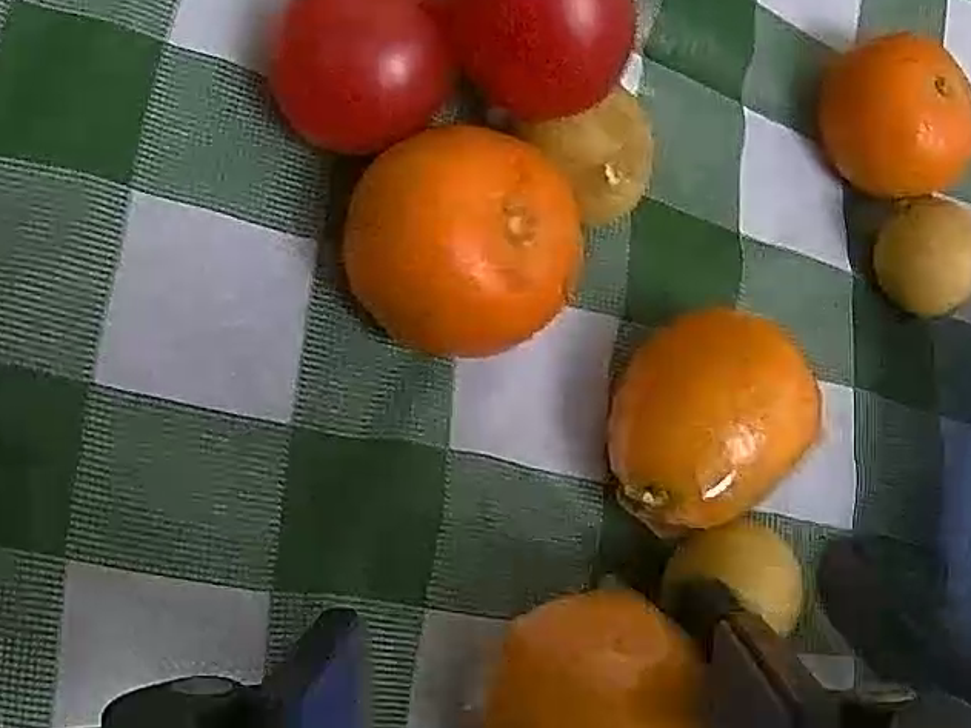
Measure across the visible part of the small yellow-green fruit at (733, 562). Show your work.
Real size ≈ 2.4 cm
Endpoints: (685, 542), (805, 593)
Apparent size = √((805 - 685)² + (593 - 542)²) = 130 px
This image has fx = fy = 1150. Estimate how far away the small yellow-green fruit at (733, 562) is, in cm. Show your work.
Distance from the camera = focal length · real size / apparent size = 1150 · 2.4 / 130 = 21.2 cm
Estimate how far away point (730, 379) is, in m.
0.197
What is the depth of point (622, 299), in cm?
22.1
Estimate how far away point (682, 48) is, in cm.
24.1
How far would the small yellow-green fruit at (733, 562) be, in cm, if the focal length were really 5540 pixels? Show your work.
Distance from the camera = focal length · real size / apparent size = 5540 · 2.4 / 130 = 102.3 cm
